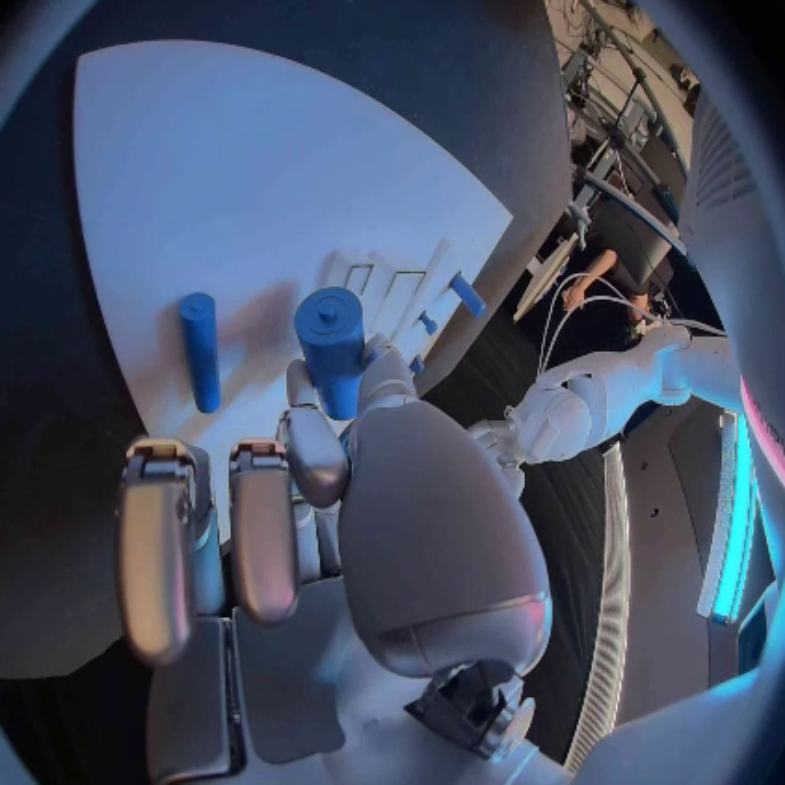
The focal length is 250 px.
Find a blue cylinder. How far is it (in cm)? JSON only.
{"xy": [198, 309], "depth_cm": 7.9}
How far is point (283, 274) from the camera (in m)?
0.11
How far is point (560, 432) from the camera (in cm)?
28.3
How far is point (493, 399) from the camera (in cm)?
141.3
